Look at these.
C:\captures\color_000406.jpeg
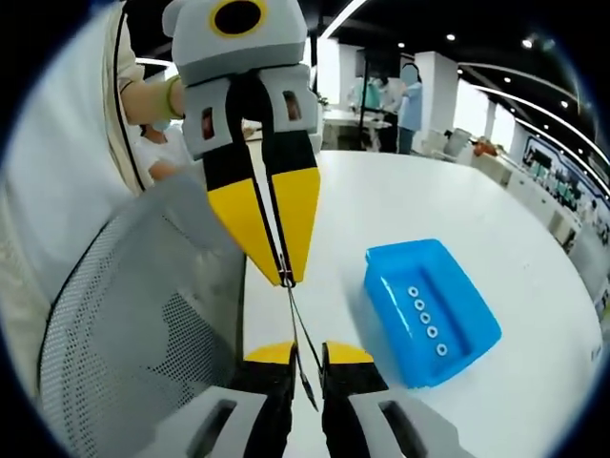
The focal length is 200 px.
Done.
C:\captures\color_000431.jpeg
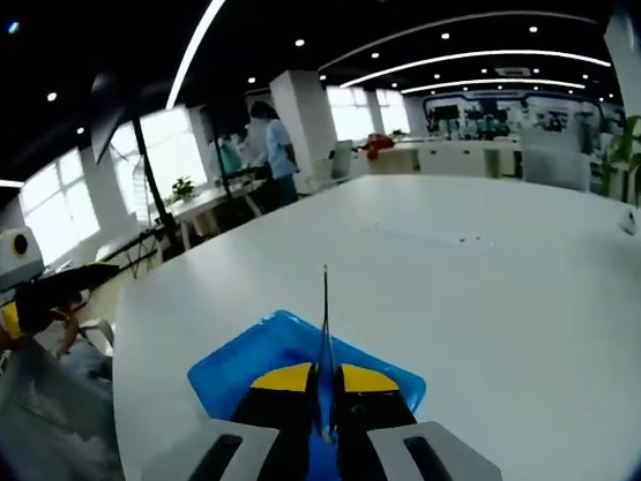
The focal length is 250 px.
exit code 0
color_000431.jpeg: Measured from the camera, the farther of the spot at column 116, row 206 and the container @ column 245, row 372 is the spot at column 116, row 206.
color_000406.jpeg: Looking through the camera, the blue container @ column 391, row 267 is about 25 cm away.
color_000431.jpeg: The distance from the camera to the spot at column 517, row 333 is 18 cm.
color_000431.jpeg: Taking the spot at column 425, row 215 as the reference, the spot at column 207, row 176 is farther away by 333 cm.
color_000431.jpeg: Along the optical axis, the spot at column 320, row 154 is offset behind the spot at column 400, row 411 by 372 cm.
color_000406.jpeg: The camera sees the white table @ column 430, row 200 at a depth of 44 cm.
